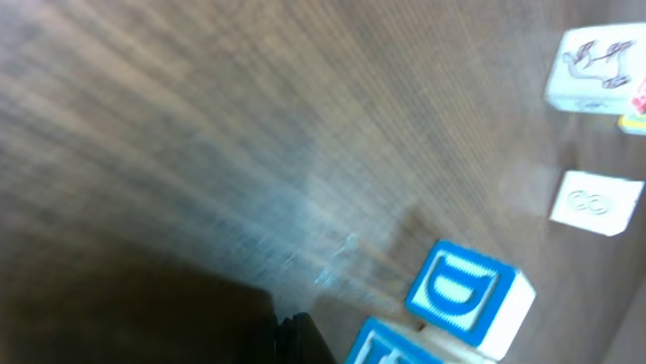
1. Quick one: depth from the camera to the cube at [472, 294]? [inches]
Approx. 4.8 inches.
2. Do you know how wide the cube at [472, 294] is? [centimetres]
Approx. 3.9 centimetres.
